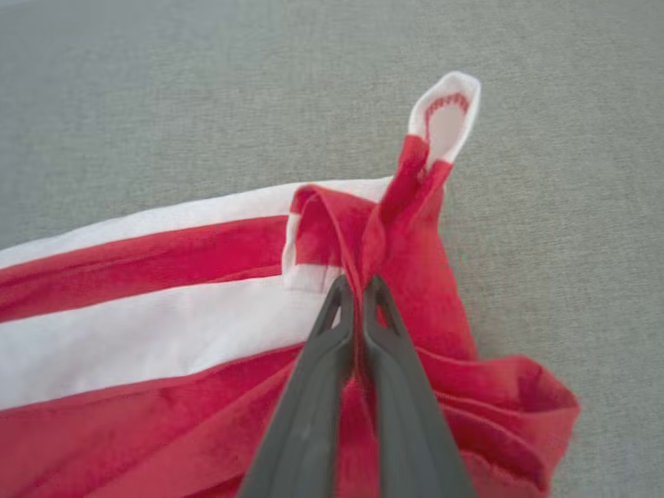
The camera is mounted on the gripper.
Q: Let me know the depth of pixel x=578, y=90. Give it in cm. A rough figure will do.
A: That's 19 cm.
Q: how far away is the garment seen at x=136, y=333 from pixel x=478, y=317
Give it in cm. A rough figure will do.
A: Approximately 15 cm.
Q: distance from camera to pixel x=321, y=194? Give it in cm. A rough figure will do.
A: 13 cm from the camera.
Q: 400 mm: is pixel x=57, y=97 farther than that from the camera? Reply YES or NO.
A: NO
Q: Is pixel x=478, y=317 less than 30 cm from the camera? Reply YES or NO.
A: YES
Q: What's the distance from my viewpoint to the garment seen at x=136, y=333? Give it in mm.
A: Maybe 153 mm.
